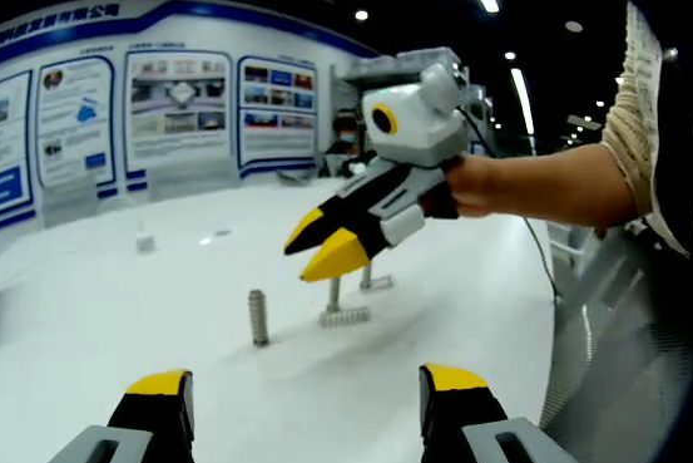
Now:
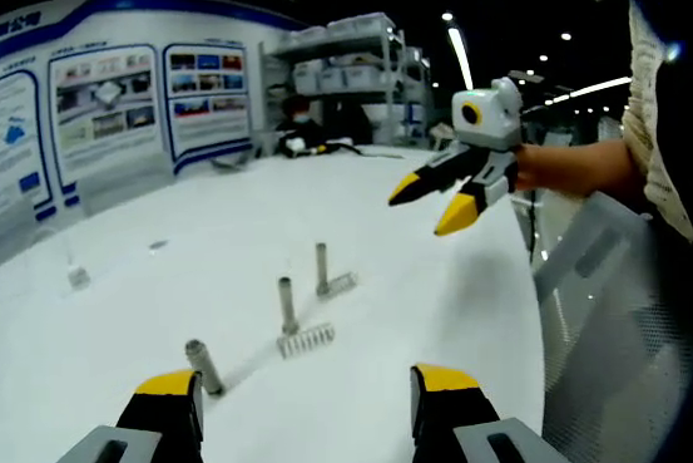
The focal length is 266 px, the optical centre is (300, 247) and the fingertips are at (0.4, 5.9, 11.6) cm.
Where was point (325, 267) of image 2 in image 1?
[370, 268]
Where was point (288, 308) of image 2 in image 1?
[334, 292]
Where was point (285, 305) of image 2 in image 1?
[331, 290]
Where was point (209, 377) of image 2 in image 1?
[260, 327]
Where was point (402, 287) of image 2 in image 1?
[433, 292]
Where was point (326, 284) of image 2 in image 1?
[369, 280]
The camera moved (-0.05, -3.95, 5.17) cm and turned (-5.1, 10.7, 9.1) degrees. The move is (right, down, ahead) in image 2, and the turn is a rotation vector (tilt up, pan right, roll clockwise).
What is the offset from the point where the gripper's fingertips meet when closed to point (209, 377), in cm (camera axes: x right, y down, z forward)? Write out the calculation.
In image 1: (260, 327)
Lens distortion: too large to triangulate
Estimated depth ≈ 17.2 cm
Right of the camera ≈ -6.7 cm
Down from the camera ≈ 9.6 cm
Offset = (right, down, depth) − fingertips = (-6.7, 9.6, 17.2) − (0.4, 5.9, 11.6) = (-7.1, 3.7, 5.6) cm
Between the fingers? no
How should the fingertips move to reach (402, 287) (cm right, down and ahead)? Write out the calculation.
In image 1: (433, 292)
Lens distortion: large, but it has little effect on this depth
Without the rotation = (433, 292) rotated by (5.1, -10.7, -9.1) degrees = (378, 250)
Parallax in y = 250 − 287 = -37 px
Pixels from centre = 250 − 247 = 3 px
Depth = (focal length × move down − pixels from centre × move ahead) ÷ parallax = (266 × (-3.95) − 3 × 5.17) ÷ (-37) = (-1050.7 − 15.51) ÷ (-37) = -1066.21 ÷ (-37) = 28.8 cm
Right of the camera ≈ 11.8 cm
Down from the camera ≈ 4.7 cm
Offset = (right, down, depth) − fingertips = (11.8, 4.7, 28.8) − (0.4, 5.9, 11.6) = (11.4, -1.2, 17.2) cm
Between the fingers? no
